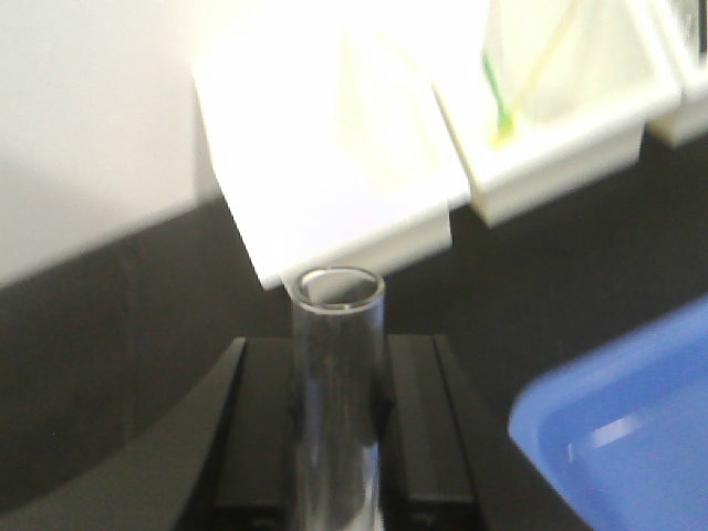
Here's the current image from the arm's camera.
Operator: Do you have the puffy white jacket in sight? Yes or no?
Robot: No
Operator: Is the test tube less than 170 millimetres from the camera? Yes or no?
Robot: Yes
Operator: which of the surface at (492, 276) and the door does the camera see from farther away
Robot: Not in frame
